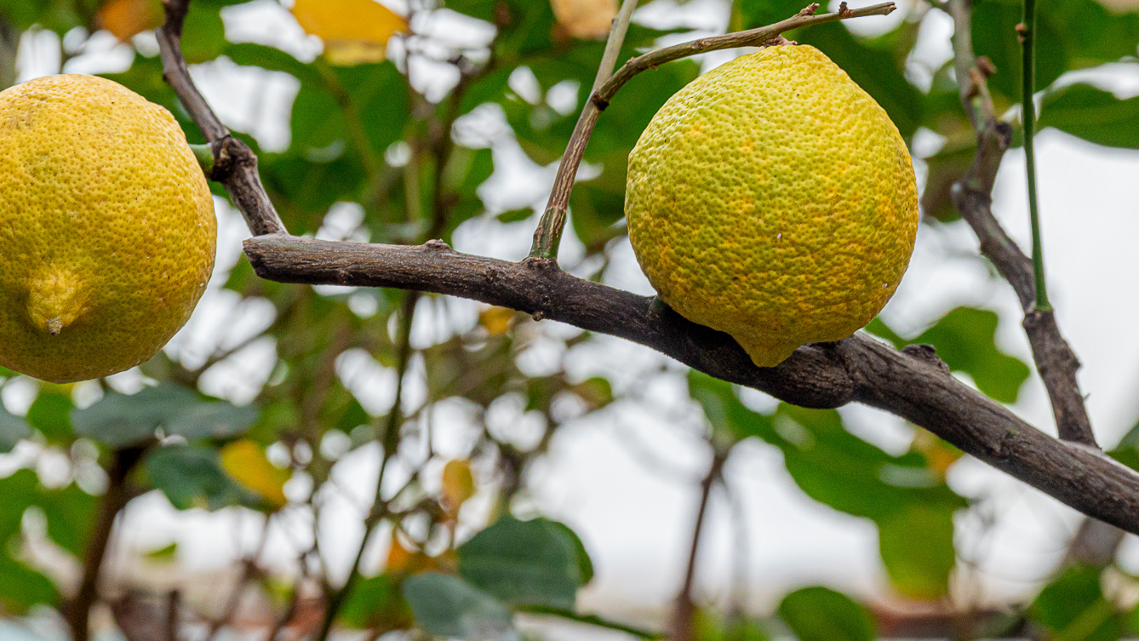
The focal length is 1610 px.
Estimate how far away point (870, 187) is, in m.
0.401
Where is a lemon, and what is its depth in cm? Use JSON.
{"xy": [772, 202], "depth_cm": 39.3}
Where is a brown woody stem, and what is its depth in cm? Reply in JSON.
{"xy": [648, 62], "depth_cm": 39.7}
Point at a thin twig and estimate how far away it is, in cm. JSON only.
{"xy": [1026, 40], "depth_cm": 43.9}
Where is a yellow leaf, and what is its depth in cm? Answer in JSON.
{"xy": [345, 20], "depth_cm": 59.5}
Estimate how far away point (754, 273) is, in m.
0.386
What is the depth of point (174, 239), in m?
0.404
